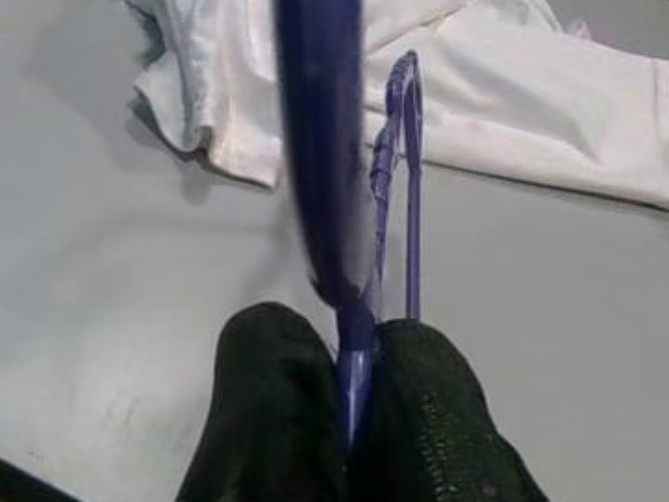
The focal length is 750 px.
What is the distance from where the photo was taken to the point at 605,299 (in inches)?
11.44

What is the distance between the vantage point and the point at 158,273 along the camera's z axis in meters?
0.233

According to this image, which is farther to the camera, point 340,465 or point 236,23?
point 236,23

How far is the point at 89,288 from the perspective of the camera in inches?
8.67

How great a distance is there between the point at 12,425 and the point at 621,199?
29.2 cm

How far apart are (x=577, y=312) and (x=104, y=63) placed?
0.223m

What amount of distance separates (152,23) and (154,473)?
258 millimetres

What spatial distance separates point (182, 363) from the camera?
0.680 ft

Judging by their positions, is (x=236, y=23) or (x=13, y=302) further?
(x=236, y=23)

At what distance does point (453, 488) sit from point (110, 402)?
0.147 meters

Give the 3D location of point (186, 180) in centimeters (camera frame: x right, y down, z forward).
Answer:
(-5.6, -2.6, 27.4)

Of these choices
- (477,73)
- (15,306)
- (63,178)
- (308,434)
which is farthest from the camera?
(477,73)

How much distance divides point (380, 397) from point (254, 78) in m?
0.227

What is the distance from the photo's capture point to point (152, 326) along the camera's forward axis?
0.215 meters

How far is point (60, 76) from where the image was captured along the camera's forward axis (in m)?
0.306

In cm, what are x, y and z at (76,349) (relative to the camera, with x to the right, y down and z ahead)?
(-7.2, 2.8, 20.1)

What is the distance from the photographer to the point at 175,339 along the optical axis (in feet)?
0.701

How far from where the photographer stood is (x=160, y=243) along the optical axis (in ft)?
0.801

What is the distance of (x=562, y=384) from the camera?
243 mm

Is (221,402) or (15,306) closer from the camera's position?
(221,402)

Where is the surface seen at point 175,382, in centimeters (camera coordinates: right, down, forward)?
(-4.5, 3.7, 20.1)

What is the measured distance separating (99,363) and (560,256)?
19.2 centimetres

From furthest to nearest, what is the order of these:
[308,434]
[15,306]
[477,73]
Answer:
[477,73] > [15,306] > [308,434]
